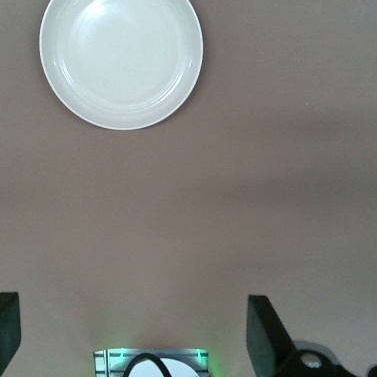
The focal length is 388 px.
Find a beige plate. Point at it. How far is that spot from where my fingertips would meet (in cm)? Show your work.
Where the fingertips would meet: pixel (136, 303), depth ≈ 16.4 cm
Beige plate: pixel (121, 44), depth ≈ 48.6 cm
Ahead = object depth - fingertip depth = 48.6 - 16.4 = 32.2 cm
Right of the fingertips ≈ -4.1 cm
Down from the fingertips ≈ -20.8 cm
Straight-line distance = √(ahead² + right² + down²) = √(32.2² + (-4.1)² + (-20.8)²) = 38.6 cm
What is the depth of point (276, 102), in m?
0.52
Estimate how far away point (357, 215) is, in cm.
57.9
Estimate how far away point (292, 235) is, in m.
0.59
